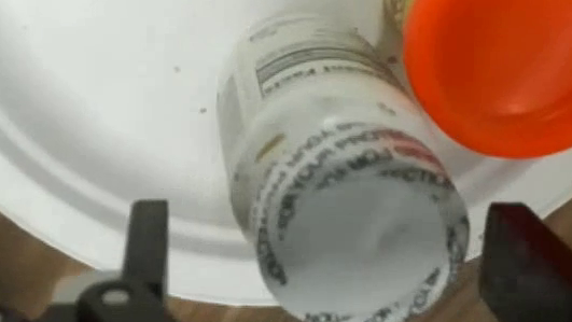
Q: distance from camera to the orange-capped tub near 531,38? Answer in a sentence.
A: The range from the camera to the orange-capped tub near 531,38 is 6.6 inches.
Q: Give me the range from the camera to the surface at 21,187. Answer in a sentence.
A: From where the picture was taken, the surface at 21,187 is about 8.1 inches away.
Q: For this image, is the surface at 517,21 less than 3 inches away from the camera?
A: No
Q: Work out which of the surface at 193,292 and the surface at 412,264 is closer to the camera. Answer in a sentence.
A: Weighing the surface at 193,292 against the surface at 412,264 for camera distance, the nearer is the surface at 412,264.
